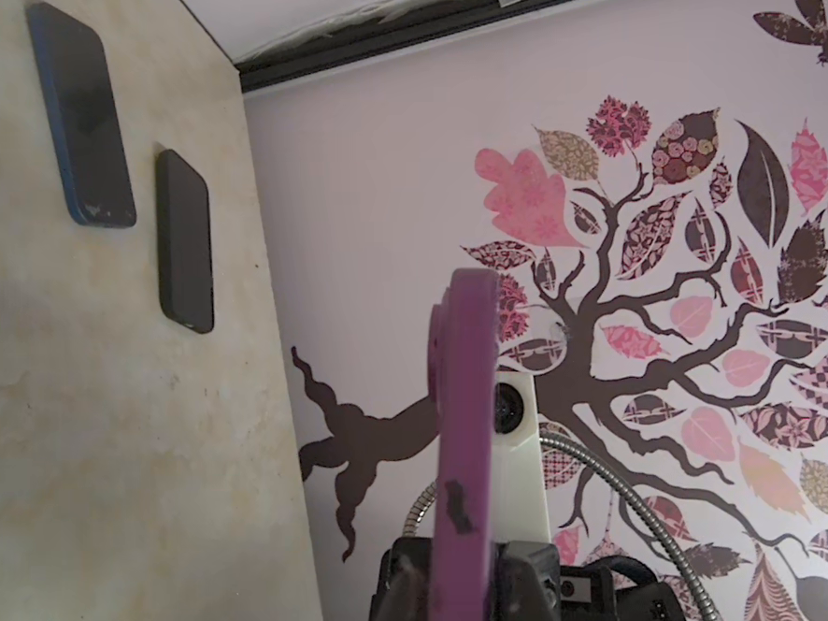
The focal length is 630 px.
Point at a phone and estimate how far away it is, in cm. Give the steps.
Position in the image: (66, 46)
Endpoints: (60, 11), (106, 226)
Size in the image = √((106 - 60)² + (226 - 11)²) = 220 px
Actual size ≈ 14.7 cm
Distance from the camera = focal length · actual size / size in the image = 630 · 14.7 / 220 = 42.1 cm
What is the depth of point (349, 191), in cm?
87.2
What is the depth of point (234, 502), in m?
0.548
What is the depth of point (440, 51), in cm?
90.6
